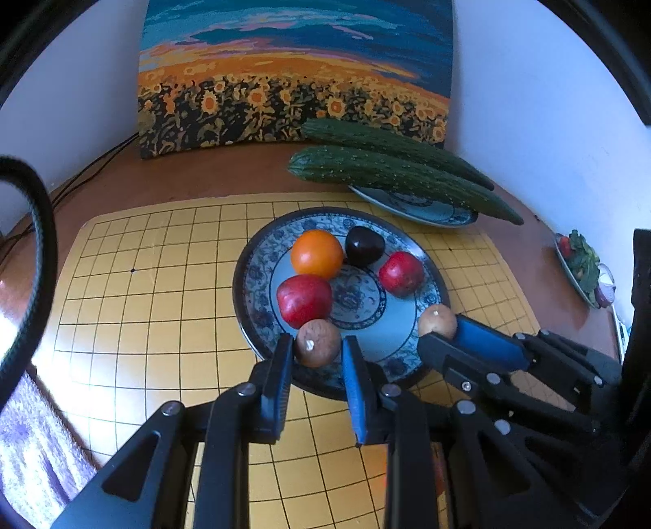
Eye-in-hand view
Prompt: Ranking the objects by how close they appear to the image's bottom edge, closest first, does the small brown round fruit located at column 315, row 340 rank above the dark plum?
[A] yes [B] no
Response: [A]

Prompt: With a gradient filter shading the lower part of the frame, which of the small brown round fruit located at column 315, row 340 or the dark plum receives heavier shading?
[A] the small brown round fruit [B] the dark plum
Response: [A]

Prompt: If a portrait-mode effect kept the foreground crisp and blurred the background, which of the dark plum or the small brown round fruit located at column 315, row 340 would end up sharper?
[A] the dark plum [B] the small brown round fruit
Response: [B]

